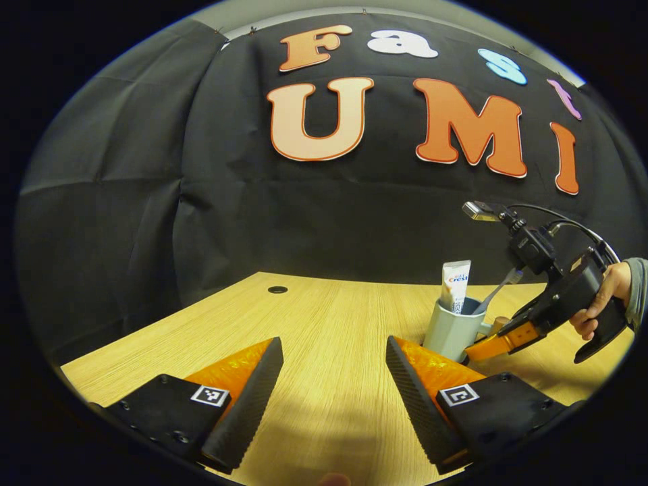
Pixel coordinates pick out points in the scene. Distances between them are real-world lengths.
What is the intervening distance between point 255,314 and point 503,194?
781 millimetres

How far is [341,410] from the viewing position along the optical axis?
0.191m

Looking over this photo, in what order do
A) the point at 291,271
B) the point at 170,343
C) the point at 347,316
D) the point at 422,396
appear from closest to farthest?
the point at 422,396, the point at 170,343, the point at 347,316, the point at 291,271

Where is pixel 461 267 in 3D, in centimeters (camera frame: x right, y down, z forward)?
(17.6, 3.5, 23.6)

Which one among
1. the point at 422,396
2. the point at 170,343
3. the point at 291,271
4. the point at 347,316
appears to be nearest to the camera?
the point at 422,396

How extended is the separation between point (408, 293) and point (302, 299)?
30.4 centimetres

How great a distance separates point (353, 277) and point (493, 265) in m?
0.480

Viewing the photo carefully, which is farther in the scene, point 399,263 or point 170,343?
point 399,263

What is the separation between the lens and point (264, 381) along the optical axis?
93 mm

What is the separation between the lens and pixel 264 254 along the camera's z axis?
2.196ft

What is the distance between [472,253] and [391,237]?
0.895 ft

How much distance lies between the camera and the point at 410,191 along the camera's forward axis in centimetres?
53.8

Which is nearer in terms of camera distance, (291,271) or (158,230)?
(158,230)

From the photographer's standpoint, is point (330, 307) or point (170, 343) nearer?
point (170, 343)

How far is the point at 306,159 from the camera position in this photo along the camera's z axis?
55.7cm

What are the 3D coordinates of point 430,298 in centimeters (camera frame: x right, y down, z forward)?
(29.8, 17.7, 53.7)

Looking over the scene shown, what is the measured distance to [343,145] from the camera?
526mm

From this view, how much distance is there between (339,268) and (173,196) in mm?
576

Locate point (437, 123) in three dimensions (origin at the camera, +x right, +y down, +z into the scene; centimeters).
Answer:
(30.3, -37.6, 44.8)

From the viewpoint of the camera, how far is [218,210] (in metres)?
0.604

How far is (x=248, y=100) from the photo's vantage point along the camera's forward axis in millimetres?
531

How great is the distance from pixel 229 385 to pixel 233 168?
2.144 feet

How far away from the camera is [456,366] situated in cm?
8.2
